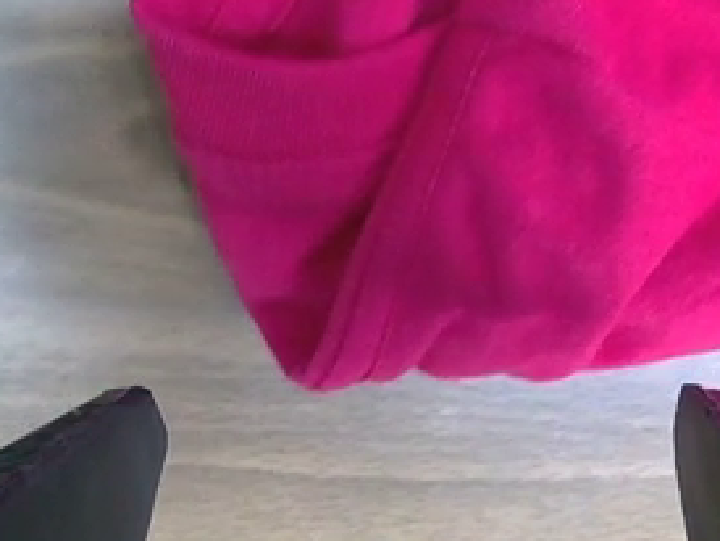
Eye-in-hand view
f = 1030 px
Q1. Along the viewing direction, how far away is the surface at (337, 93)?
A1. 6.1 inches.

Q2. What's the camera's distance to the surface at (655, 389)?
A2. 8.3 inches.

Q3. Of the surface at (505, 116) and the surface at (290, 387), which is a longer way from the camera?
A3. The surface at (290, 387).

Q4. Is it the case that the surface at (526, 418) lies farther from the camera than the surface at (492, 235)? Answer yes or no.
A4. Yes.

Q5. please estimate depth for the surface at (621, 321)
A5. 6.6 inches.

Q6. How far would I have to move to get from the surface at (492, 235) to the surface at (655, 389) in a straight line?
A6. 2.9 inches.

